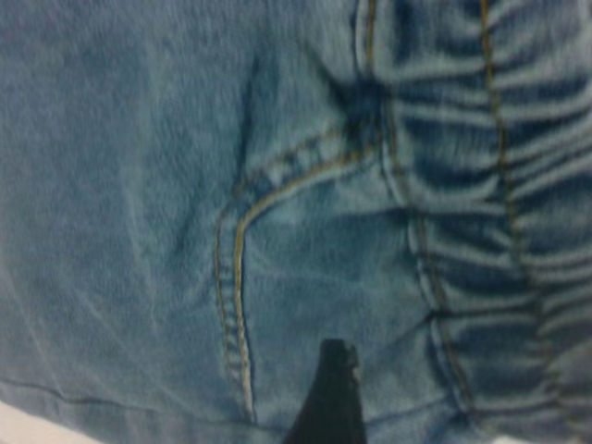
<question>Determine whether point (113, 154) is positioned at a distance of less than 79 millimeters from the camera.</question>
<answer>No</answer>
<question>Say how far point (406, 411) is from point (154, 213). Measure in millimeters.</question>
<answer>About 96 millimeters, straight-line.</answer>
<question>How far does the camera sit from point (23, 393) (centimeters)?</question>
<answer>26.6 centimeters from the camera.</answer>
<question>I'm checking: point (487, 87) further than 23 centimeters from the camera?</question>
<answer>No</answer>
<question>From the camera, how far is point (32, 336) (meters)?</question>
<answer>It's roughly 0.248 meters from the lens.</answer>
